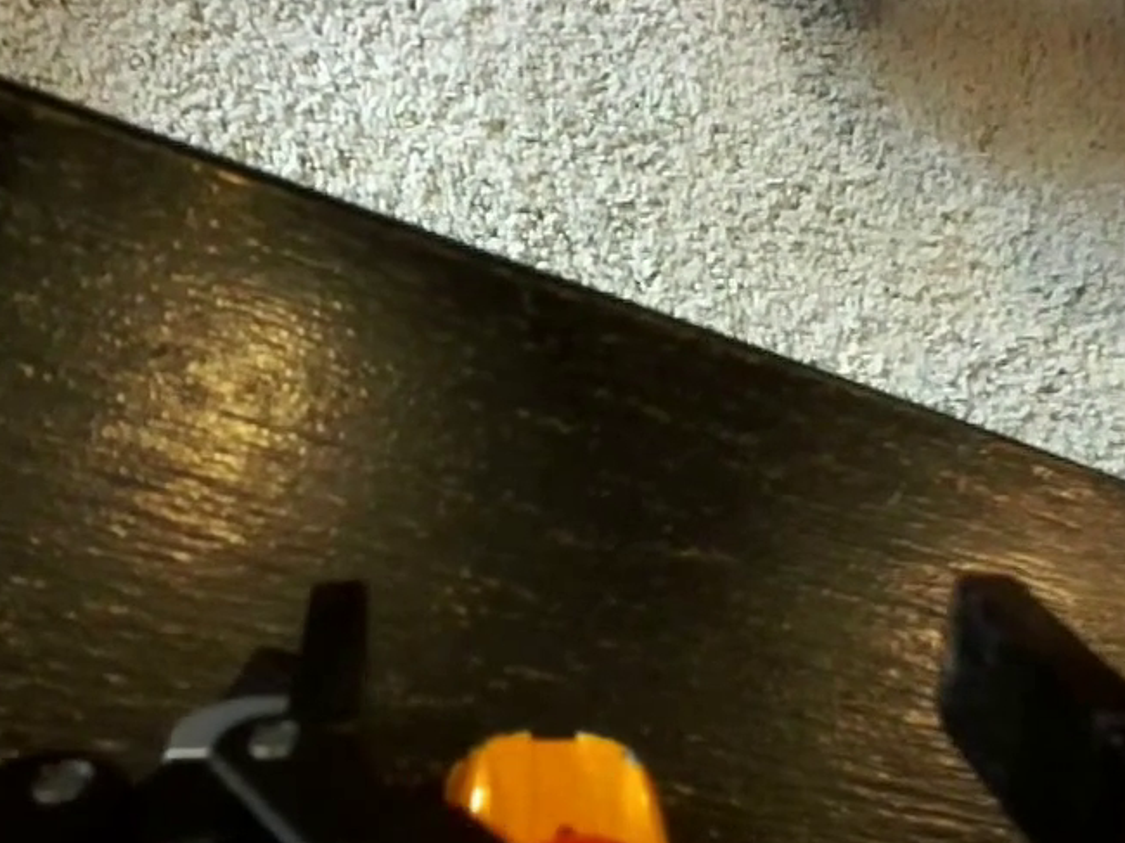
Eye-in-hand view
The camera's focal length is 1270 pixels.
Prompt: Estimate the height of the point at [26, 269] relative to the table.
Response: 0 mm

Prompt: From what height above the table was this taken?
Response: 163 mm

